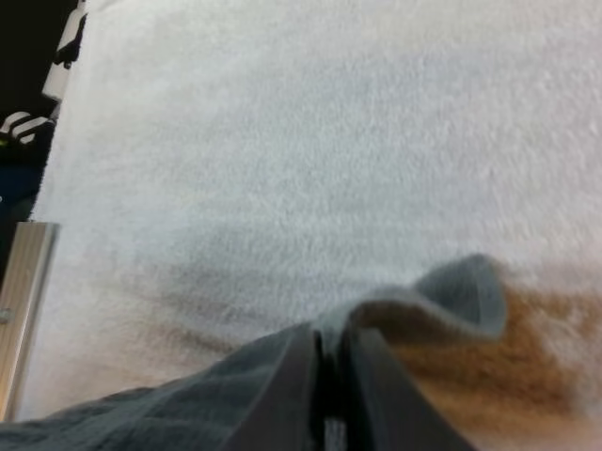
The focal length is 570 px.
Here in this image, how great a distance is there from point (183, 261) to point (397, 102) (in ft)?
0.853

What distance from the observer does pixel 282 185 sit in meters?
0.515

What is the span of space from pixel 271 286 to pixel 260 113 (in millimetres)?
177

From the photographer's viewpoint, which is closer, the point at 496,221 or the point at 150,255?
the point at 496,221

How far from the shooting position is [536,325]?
0.354 metres

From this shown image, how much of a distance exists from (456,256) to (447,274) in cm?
1.5

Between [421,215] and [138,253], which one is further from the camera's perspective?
[138,253]

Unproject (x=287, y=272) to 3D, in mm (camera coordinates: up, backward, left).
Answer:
(-32, -485, 17)

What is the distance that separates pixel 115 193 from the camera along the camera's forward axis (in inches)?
26.67

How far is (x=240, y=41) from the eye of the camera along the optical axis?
0.607 meters

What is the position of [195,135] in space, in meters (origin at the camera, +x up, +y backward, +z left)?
(0.105, -0.613, 0.120)

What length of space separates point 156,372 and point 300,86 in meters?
0.304

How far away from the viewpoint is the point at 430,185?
42.3 cm

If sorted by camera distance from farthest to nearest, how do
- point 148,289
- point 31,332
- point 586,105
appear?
point 31,332 > point 148,289 > point 586,105

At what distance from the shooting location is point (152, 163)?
2.124 ft

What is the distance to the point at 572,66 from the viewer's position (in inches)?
15.04

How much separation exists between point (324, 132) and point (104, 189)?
0.323 metres

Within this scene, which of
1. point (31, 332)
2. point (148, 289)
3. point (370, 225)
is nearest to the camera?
point (370, 225)

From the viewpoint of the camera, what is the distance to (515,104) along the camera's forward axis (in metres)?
0.399

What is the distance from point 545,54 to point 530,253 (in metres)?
0.139

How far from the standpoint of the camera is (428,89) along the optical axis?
0.446 m

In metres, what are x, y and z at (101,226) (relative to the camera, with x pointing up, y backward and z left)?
(0.008, -0.675, 0.242)
